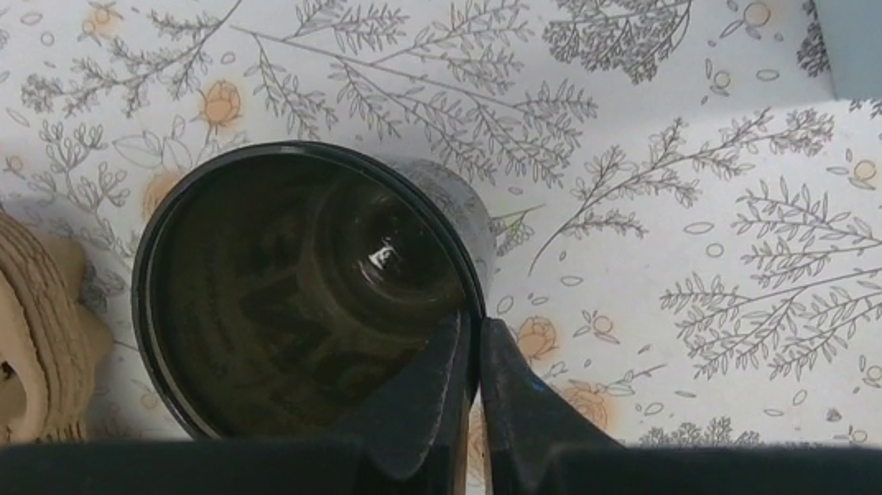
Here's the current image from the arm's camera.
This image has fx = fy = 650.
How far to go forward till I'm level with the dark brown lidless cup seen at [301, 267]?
5 cm
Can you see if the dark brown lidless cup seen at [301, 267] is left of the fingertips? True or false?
true
